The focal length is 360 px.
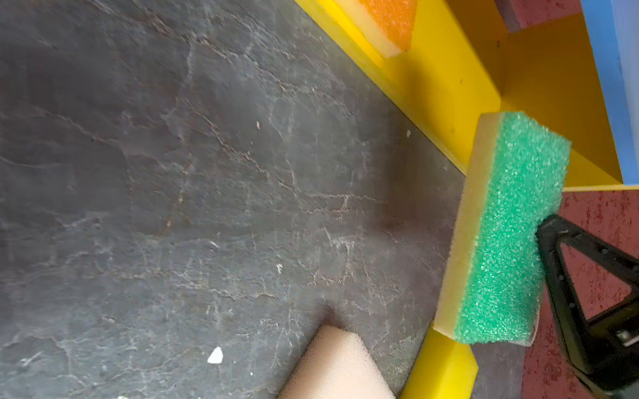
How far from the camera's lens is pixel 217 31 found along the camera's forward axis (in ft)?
0.634

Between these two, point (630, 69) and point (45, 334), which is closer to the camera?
point (45, 334)

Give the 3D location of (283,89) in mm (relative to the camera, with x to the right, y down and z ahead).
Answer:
(-22, -62, 226)

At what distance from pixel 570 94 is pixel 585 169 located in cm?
8.1

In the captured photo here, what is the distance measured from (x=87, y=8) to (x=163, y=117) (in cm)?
4.8

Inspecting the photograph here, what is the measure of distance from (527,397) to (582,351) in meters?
0.548

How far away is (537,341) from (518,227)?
0.568 m

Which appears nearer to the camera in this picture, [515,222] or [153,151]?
[153,151]

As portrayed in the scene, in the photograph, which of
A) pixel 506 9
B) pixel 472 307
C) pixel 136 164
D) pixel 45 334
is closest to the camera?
pixel 45 334

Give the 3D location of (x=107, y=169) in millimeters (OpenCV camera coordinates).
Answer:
(-90, -12, 150)

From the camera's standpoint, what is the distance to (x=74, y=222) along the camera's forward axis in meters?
0.140

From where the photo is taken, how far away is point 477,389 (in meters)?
0.454

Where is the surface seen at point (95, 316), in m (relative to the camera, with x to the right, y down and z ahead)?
(-0.094, 0.046, 0.144)

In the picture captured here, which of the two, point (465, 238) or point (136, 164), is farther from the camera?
point (465, 238)

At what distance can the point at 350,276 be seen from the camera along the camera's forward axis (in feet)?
0.889

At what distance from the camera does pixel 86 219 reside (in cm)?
14.3

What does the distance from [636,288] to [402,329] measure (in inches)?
6.49

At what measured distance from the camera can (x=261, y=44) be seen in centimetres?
21.4

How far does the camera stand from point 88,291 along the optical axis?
0.142 metres

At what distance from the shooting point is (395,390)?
314mm

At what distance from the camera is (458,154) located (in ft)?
1.276

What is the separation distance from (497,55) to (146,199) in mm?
448

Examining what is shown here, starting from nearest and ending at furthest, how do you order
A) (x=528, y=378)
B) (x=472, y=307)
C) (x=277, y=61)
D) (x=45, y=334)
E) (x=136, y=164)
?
(x=45, y=334)
(x=136, y=164)
(x=472, y=307)
(x=277, y=61)
(x=528, y=378)
